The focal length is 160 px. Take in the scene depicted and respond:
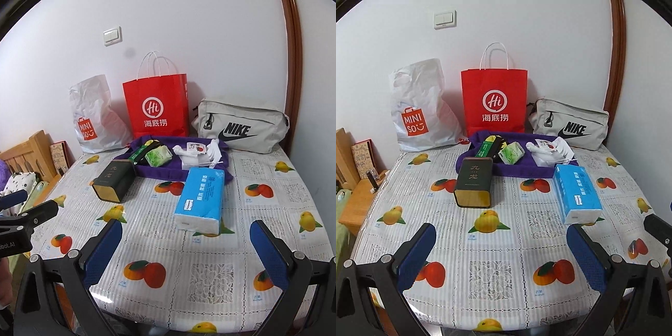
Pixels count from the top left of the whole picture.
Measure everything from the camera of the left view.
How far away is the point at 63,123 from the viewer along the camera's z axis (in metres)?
0.82

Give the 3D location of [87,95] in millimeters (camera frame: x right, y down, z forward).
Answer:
(-313, -276, 508)

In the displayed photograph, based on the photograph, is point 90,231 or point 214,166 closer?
point 90,231

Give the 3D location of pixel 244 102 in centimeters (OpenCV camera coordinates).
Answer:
(28.1, -25.3, 51.1)

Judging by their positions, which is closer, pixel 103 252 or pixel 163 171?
pixel 103 252

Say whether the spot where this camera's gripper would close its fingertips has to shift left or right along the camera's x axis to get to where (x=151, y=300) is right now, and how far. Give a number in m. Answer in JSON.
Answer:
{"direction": "left", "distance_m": 0.052}

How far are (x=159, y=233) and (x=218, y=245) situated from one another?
0.13m

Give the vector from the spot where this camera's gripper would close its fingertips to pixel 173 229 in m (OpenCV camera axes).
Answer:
(-0.004, 0.090, 0.203)

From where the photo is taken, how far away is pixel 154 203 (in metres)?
0.40

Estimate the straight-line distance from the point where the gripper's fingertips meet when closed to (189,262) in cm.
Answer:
18.9

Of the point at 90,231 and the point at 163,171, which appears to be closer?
the point at 90,231

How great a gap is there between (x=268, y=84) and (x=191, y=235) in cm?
70.1

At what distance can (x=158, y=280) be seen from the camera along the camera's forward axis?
9.29 inches

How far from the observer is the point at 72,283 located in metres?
0.05

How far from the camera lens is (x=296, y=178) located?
38.6 cm

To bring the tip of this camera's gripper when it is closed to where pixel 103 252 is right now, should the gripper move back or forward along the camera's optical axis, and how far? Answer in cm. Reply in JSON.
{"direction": "back", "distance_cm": 4.6}

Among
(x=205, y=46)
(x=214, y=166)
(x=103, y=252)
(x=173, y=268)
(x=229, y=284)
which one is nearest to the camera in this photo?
(x=103, y=252)

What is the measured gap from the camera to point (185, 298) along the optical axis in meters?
0.20

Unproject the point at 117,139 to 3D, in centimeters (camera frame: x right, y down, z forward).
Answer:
(-21.5, -12.0, 64.7)

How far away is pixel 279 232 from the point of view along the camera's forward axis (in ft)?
0.87

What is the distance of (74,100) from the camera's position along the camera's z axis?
511 millimetres

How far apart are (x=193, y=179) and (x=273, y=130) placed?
0.38 metres

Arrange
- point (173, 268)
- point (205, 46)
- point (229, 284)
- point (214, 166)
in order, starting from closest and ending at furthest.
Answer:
point (229, 284) < point (173, 268) < point (214, 166) < point (205, 46)

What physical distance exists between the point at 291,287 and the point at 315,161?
26.10 inches

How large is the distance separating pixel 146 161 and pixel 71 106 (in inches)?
15.86

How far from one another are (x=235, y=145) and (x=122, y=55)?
2.103 feet

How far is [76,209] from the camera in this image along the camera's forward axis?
0.41 metres
